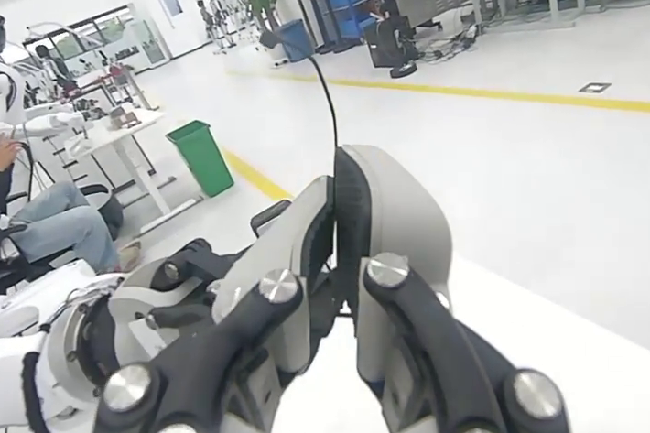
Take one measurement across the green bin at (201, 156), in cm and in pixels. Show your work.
True size ≈ 50.3 cm
Edge pixels: (184, 125), (226, 190)
Size in the image = √((226 - 184)² + (190 - 125)²) = 77 px
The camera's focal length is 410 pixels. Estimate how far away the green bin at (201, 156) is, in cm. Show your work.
Distance from the camera = focal length · true size / size in the image = 410 · 50.3 / 77 = 267.8 cm
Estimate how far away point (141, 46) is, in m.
6.133
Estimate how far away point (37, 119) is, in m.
2.206
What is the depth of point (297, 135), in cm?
318.9
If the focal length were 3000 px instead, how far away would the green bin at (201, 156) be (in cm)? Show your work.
Distance from the camera = focal length · true size / size in the image = 3000 · 50.3 / 77 = 1959.7 cm
